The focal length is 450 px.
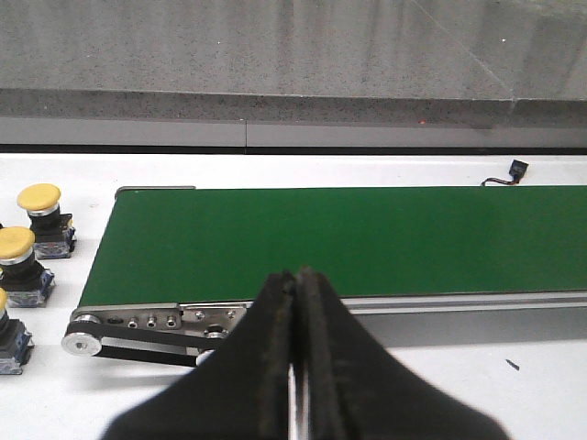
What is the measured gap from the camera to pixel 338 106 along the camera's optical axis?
0.612 m

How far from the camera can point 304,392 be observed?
0.091 m

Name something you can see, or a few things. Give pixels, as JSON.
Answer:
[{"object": "wire", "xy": [516, 169]}]

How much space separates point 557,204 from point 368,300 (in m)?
0.256

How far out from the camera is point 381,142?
66.9 centimetres

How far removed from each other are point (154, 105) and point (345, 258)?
345 mm

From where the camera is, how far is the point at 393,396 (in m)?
0.062

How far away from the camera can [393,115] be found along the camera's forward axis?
2.057 ft

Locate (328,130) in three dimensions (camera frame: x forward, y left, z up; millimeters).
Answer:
(646, -49, 99)

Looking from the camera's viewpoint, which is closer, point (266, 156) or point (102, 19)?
point (266, 156)

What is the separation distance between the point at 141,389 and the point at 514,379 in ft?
1.037

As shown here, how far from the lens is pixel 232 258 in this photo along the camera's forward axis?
395mm

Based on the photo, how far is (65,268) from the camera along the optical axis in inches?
18.26

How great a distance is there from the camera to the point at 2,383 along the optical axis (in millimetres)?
363

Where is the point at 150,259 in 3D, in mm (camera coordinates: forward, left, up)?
(388, 123, -52)

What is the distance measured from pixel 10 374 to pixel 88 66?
41.8 centimetres

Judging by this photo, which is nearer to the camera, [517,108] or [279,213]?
[279,213]
